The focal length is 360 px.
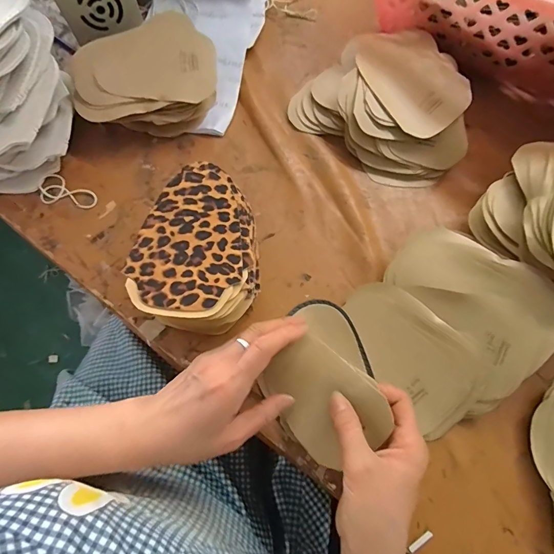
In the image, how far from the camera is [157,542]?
22.4cm

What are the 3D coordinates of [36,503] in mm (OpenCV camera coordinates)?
(-140, 132, 212)

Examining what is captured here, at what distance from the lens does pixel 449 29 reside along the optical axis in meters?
0.409

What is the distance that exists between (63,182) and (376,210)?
14.28 inches

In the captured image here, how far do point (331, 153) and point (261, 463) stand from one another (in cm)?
38.1

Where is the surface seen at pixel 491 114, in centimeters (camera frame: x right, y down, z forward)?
(26.4, -20.0, 44.5)

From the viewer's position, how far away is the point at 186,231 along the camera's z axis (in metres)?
0.330

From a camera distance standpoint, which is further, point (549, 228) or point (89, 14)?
point (89, 14)

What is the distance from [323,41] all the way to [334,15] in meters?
0.046

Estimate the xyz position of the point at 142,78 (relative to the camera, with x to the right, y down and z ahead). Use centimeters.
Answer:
(-14.7, -21.7, 39.5)

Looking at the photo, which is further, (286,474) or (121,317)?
(286,474)

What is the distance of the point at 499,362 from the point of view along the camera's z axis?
1.063 feet

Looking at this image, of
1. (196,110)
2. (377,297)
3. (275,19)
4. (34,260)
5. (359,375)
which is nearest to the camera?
(359,375)

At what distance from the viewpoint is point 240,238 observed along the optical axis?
0.334 m

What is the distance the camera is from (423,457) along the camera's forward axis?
280 millimetres

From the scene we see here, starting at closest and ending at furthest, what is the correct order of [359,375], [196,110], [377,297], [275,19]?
[359,375]
[377,297]
[196,110]
[275,19]

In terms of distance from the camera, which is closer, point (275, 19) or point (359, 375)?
point (359, 375)

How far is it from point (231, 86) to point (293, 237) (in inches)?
8.28

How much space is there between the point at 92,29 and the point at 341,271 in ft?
1.376

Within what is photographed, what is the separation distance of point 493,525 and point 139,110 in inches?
21.13

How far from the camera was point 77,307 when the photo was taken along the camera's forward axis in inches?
40.26

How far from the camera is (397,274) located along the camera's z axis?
1.164ft

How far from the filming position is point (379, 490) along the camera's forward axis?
0.259 meters
